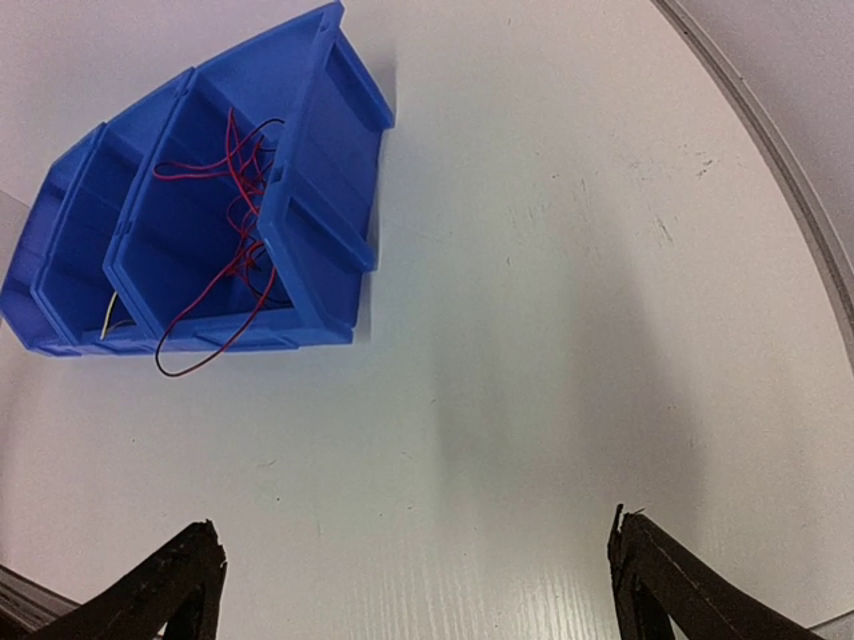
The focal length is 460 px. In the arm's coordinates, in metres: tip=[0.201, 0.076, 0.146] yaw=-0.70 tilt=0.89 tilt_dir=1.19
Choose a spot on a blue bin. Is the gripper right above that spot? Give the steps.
Blue bin: pixel (291, 56)
Spot straight below the gripper: (521, 512)
Error right in the picture ≈ -0.130 m
Error up in the picture ≈ 0.328 m
Picture right, in the arm's axes = (cos(yaw), sin(yaw)) = (cos(-0.70), sin(-0.70)) = (0.765, -0.644)
Picture up, in the arm's axes = (-sin(yaw), cos(yaw)) = (0.644, 0.765)
Move = error right * picture right + error up * picture up = -0.130 * (0.765, -0.644) + 0.328 * (0.644, 0.765) = (0.112, 0.335) m
New position = tip + move = (0.201, 0.076) + (0.112, 0.335) = (0.313, 0.411) m
Length of the move = sqrt(0.112^2 + 0.335^2) = 0.353 m
Lined up (within 0.02 m)? 0.353 >= 0.02, so no
